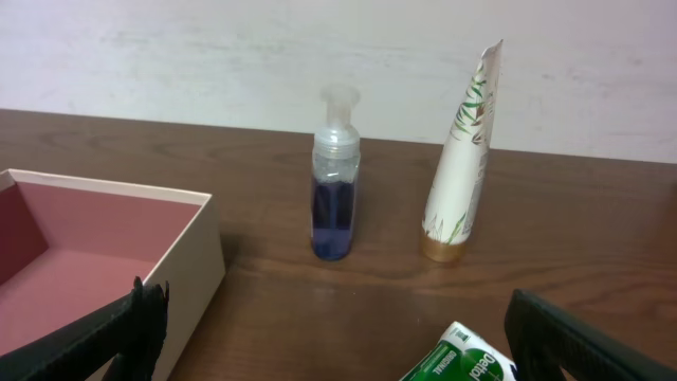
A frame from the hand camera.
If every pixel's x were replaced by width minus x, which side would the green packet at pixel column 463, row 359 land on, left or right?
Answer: left
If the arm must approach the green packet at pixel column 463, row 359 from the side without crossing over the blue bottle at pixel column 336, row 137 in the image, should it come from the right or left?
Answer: right
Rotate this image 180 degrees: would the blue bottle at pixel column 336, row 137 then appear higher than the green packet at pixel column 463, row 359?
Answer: no
